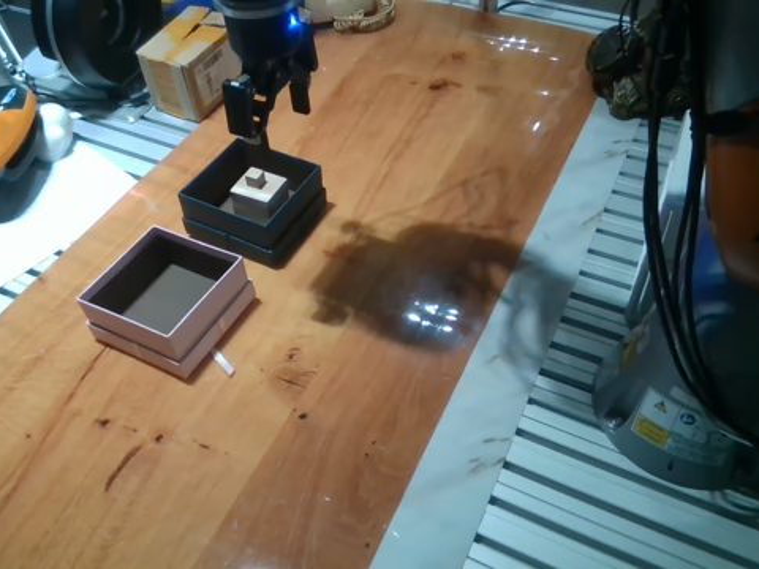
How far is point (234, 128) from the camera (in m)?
0.76
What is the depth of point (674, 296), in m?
0.69
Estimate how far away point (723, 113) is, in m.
0.49
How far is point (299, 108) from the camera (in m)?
0.86
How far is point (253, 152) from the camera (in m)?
0.80
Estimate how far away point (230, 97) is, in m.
0.73
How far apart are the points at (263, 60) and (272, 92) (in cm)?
3.6
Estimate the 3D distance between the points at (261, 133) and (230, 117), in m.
0.04
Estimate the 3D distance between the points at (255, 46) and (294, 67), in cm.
7.2
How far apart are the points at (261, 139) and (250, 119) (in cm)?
4.4
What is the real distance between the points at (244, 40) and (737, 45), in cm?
44.6
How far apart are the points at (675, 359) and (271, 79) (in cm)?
48.9
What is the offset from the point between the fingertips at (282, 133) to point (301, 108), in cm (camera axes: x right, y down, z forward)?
2.0, -3.4, 2.0
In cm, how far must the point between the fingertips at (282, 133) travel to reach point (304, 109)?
4.4
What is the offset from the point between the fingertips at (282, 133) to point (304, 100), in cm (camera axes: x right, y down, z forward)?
2.5, -4.0, 0.8
